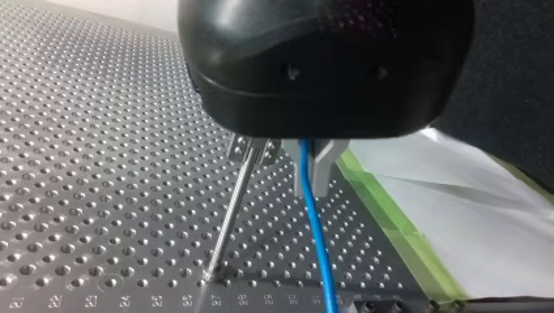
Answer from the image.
Of the point at 446,176 and the thin upright metal post at 229,218, the more distant from the viewpoint is the point at 446,176.
From the viewpoint of this photo, the point at 17,59 is 49.3 centimeters away.
Between the point at 62,217 and the point at 81,110, the more distant from the lens is the point at 81,110.
The estimated depth of the point at 501,42 from the camera is 75.2 centimeters.
The camera is separated from the point at 427,209 by 50.6 centimeters.
The 3D distance between the point at 427,209 and the thin upright metal post at 229,218 comes to 32.4 centimeters.
The camera is separated from the point at 518,274 by 44.4 centimeters.
